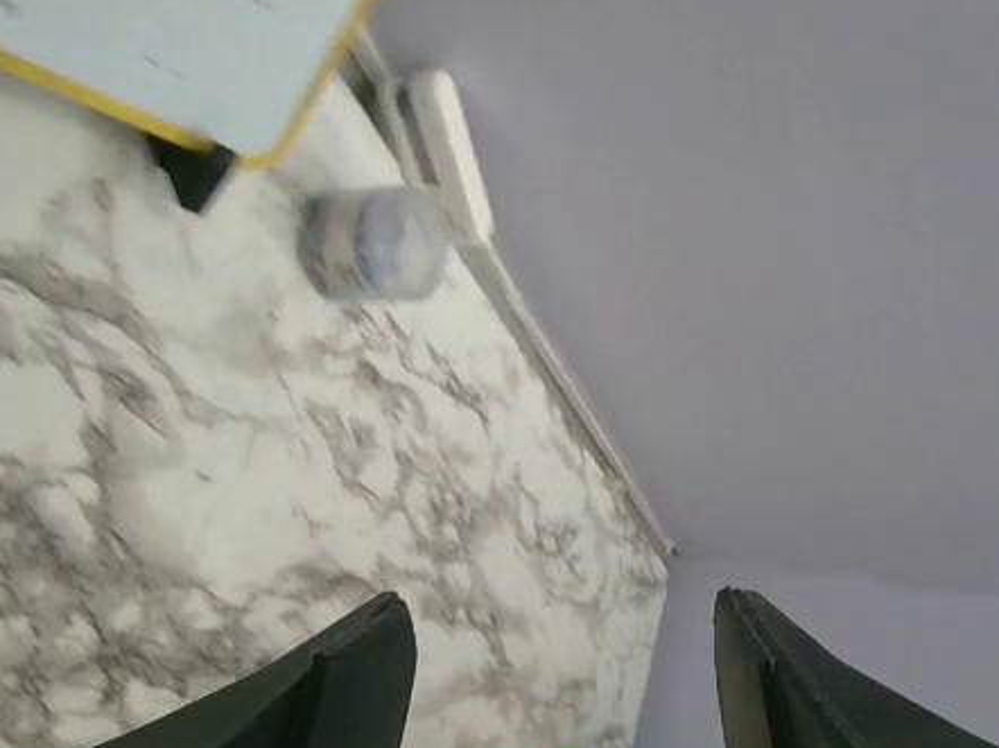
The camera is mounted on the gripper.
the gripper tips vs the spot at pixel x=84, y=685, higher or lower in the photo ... higher
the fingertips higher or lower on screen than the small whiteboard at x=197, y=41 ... lower
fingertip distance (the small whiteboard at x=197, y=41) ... 30.3 cm
